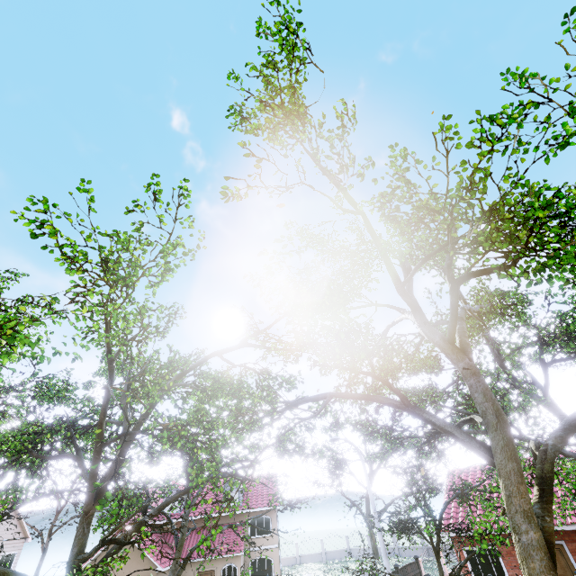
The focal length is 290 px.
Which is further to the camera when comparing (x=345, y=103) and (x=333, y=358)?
(x=345, y=103)

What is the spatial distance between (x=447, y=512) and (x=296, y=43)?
26.9m

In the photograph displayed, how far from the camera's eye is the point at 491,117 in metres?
4.98

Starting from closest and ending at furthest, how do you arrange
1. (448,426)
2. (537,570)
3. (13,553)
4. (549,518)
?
(537,570) → (549,518) → (448,426) → (13,553)

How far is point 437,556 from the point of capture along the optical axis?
39.4 feet

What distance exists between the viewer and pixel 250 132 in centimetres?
509

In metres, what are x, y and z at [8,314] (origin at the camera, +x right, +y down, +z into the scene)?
(-4.60, 0.44, 4.74)

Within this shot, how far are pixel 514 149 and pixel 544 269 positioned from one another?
2.37 meters

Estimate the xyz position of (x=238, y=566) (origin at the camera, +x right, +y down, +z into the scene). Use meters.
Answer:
(-4.21, 23.92, 24.73)

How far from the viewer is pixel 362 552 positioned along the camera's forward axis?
37.8 meters

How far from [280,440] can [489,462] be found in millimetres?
10207

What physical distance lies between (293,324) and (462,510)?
857 inches

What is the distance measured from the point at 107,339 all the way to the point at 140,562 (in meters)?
26.7

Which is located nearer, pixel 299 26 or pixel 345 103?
pixel 345 103

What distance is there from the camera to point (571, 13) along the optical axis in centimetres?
478

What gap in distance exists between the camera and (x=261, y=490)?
3109cm

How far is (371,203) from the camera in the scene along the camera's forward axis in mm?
6016

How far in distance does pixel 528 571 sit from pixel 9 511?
26.7 metres

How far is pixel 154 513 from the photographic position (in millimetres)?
9750

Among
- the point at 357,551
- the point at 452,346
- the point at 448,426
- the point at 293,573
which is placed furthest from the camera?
the point at 357,551

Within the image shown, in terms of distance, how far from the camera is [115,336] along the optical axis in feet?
35.1

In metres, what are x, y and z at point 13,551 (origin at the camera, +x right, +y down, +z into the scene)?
(-26.14, 25.11, 27.47)
